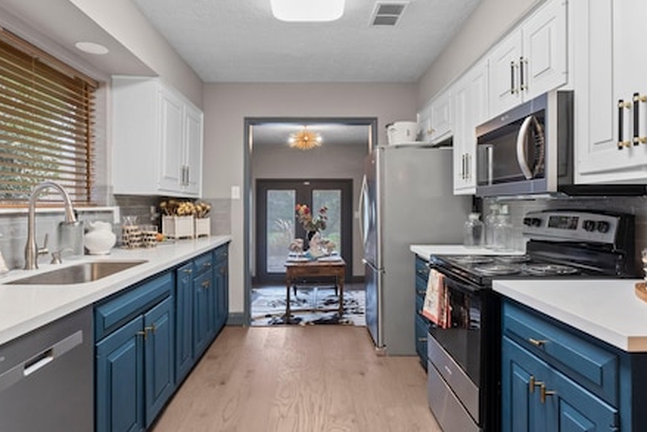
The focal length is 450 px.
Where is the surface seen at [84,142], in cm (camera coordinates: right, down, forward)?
(-163, -50, 299)

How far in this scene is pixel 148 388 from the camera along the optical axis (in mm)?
2145

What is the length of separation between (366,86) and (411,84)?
45 centimetres

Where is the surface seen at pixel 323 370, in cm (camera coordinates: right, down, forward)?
(-1, 108, 319)

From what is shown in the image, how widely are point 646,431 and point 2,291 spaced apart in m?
1.98

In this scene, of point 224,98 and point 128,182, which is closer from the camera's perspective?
point 128,182

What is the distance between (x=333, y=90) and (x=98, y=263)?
2.82m

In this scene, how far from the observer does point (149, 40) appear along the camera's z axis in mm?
2965

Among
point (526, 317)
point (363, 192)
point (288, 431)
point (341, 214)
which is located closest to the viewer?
point (526, 317)

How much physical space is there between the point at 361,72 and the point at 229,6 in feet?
5.35

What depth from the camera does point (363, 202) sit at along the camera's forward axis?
4.05 m

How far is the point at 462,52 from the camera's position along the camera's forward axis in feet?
10.3

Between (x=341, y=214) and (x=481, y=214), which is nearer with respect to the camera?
(x=481, y=214)

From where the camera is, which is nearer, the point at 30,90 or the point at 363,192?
the point at 30,90

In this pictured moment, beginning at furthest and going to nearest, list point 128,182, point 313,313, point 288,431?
point 313,313
point 128,182
point 288,431

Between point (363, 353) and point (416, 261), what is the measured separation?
2.81 ft

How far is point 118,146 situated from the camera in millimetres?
3179

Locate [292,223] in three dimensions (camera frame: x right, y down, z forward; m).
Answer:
(-0.53, 0.12, 7.50)

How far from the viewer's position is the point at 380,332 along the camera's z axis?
3.50 m

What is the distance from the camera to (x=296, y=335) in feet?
13.3

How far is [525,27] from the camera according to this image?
84.9 inches

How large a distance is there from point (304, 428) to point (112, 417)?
0.99m

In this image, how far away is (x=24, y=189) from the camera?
7.66ft
